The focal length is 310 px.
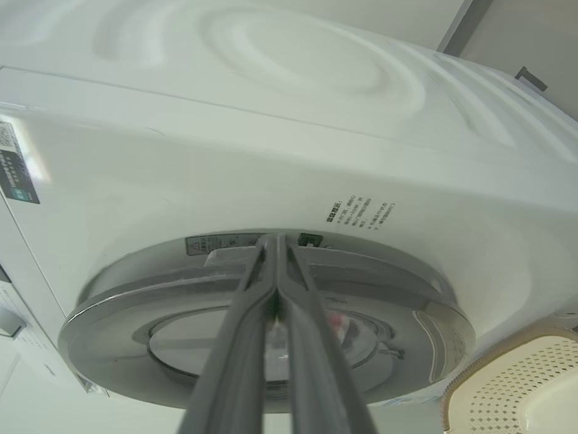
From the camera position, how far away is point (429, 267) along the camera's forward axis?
280mm

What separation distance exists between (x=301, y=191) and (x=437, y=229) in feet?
0.389

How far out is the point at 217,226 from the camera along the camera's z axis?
229 millimetres

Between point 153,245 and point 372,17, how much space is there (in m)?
0.633

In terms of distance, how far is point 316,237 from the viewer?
0.787 feet

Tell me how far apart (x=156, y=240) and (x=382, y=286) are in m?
0.181

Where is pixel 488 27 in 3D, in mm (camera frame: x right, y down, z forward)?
(431, -410, 705)

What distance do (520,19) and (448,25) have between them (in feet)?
0.431

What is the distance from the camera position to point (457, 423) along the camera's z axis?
0.432 m

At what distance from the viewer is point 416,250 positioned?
0.257m

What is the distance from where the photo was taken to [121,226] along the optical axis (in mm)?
228

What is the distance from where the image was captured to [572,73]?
506mm

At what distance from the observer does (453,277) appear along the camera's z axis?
0.938 feet

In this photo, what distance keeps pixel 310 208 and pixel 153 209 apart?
0.378 feet

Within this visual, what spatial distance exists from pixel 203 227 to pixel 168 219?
0.027 metres

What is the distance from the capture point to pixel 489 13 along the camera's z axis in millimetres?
692

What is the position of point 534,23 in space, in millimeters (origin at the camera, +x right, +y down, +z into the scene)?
(450, -354, 596)

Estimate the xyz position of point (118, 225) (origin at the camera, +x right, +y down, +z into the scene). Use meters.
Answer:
(-0.133, 0.006, 0.227)
